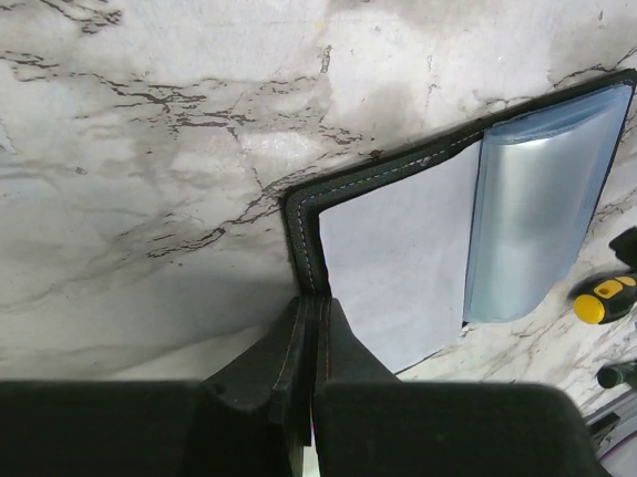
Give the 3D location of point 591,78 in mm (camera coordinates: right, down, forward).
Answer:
(109, -64, 169)

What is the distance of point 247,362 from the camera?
0.09m

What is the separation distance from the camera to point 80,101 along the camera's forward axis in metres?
0.09

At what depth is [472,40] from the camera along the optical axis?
13.3 cm

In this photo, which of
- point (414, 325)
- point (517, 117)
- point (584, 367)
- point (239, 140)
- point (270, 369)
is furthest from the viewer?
point (584, 367)

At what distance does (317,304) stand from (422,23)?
0.09 metres

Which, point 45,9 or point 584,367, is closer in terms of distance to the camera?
point 45,9

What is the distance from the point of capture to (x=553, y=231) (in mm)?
176

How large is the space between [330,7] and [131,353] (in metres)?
0.11

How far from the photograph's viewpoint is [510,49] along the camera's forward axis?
142mm

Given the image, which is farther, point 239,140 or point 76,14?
point 239,140

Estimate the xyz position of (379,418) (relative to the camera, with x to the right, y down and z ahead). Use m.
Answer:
(0.004, 0.013, 0.031)

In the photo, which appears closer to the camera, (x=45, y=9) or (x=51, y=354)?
(x=45, y=9)

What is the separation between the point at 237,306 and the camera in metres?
0.14

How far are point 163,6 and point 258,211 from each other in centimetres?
5.6

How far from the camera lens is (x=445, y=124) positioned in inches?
5.71

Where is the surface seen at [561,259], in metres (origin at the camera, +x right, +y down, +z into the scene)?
(0.112, 0.010, 0.194)

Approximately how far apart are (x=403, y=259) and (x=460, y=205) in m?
0.03

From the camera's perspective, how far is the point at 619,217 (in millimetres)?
244

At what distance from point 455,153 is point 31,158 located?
0.390ft

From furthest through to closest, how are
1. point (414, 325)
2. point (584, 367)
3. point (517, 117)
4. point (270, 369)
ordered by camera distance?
point (584, 367) > point (414, 325) > point (517, 117) > point (270, 369)

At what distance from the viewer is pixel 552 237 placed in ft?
0.58

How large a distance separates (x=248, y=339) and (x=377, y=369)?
0.08 m
